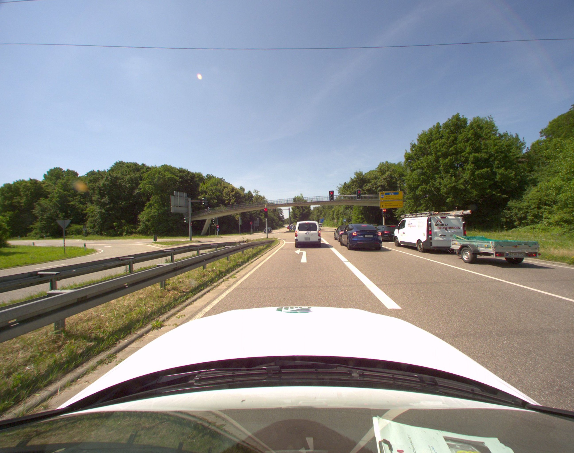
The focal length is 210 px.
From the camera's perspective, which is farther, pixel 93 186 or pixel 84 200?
pixel 84 200

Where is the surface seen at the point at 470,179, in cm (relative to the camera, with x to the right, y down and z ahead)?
(1875, -473, 2246)

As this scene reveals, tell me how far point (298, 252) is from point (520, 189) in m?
26.0

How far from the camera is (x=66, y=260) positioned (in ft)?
47.3

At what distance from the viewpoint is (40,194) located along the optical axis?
65.5 metres

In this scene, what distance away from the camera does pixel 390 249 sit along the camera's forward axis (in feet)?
41.6

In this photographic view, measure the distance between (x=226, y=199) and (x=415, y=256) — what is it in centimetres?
6419

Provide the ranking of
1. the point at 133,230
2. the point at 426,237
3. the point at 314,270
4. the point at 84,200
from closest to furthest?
the point at 314,270 < the point at 426,237 < the point at 133,230 < the point at 84,200

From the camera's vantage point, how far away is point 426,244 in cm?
1108

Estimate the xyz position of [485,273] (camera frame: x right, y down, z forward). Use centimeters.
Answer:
(591, 144, 651)

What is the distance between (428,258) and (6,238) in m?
42.8

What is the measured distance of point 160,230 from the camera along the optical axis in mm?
53378

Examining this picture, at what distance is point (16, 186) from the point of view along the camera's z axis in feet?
211

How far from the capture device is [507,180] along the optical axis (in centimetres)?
2156

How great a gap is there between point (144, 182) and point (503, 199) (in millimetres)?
65610

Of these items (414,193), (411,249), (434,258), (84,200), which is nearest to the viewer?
(434,258)

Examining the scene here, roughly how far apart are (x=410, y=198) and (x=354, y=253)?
26.6 m

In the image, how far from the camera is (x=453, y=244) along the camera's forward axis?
9384mm

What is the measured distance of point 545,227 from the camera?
18.2 meters

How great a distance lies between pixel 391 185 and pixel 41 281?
47807mm

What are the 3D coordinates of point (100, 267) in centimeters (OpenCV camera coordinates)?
(-511, 113, 576)

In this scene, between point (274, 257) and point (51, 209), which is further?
point (51, 209)

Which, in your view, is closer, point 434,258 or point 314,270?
point 314,270
